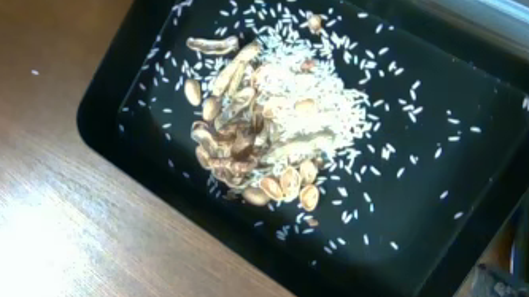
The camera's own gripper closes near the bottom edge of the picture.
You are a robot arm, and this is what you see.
Q1. lateral offset of the black tray at pixel <380, 285> from the gripper fingers?
A. left 4.2 inches
B. right 4.2 inches
A1. B

Q2. How much does the wrist need to advance for the fingertips to be even with the black tray at pixel <380, 285>?
A. 7.3 inches
B. 11.2 inches
A2. A

